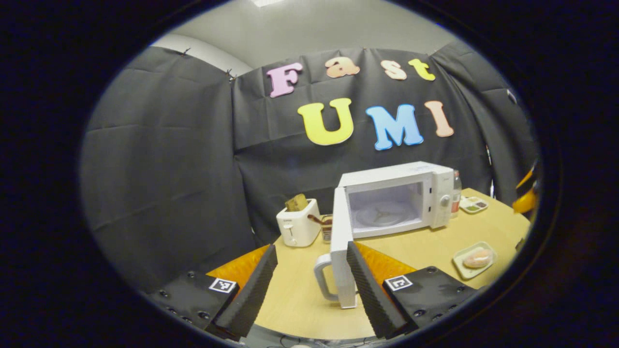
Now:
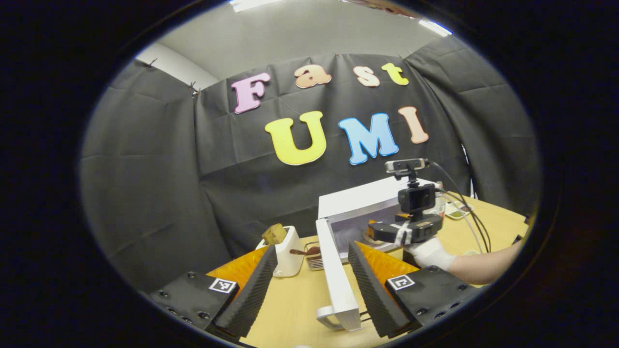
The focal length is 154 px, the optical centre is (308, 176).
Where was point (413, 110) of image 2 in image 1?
[439, 105]
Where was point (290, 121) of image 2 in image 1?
[321, 105]
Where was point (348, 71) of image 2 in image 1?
[376, 64]
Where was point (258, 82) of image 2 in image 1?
[291, 71]
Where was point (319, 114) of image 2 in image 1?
[348, 101]
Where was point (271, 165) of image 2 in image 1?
[301, 144]
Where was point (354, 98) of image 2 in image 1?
[381, 89]
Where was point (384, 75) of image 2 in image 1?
[411, 69]
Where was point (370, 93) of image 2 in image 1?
[397, 85]
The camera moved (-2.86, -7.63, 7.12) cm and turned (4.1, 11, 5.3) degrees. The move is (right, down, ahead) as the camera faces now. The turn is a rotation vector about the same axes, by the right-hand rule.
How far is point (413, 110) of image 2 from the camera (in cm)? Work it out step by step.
In image 1: (439, 105)
Lens distortion: too large to triangulate
Depth by eye ≈ 90.0 cm
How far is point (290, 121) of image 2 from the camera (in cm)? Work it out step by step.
In image 1: (321, 105)
Lens distortion: too large to triangulate
Depth by eye ≈ 88.9 cm
